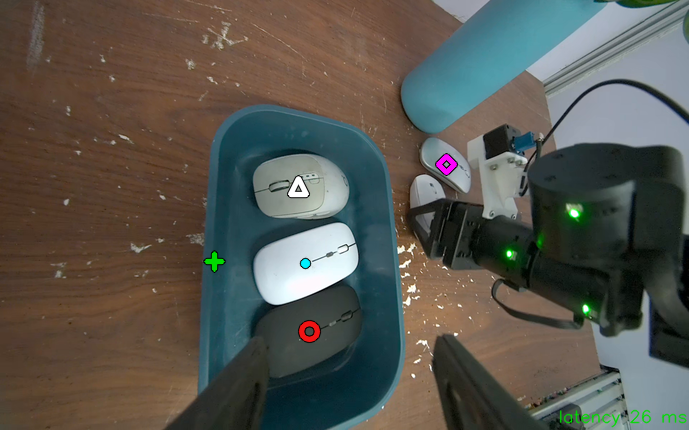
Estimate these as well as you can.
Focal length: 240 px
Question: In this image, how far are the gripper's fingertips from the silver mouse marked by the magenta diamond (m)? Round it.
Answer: 0.33

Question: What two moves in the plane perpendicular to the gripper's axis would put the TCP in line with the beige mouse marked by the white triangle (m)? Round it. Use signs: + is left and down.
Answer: [0.05, -0.01]

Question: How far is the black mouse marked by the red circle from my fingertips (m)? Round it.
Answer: 0.14

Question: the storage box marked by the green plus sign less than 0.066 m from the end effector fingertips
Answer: No

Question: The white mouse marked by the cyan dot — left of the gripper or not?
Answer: Yes

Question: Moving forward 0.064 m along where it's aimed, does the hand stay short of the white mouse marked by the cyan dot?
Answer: Yes

